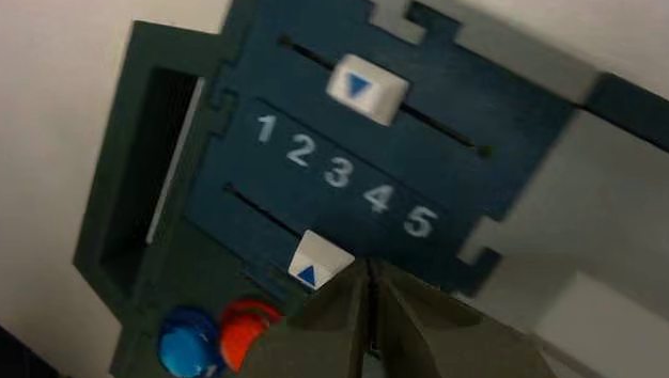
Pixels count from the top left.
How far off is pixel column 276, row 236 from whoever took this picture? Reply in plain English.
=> 0.162 metres from the camera.
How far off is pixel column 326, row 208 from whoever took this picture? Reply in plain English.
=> 0.152 metres from the camera.
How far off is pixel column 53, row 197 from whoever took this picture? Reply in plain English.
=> 0.343 metres from the camera.
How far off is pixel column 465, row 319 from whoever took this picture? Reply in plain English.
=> 0.091 metres from the camera.
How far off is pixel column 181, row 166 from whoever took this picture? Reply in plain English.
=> 0.174 metres from the camera.
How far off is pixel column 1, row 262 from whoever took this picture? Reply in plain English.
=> 0.388 metres from the camera.
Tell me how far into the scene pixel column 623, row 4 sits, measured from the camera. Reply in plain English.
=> I'd say 0.178 metres.
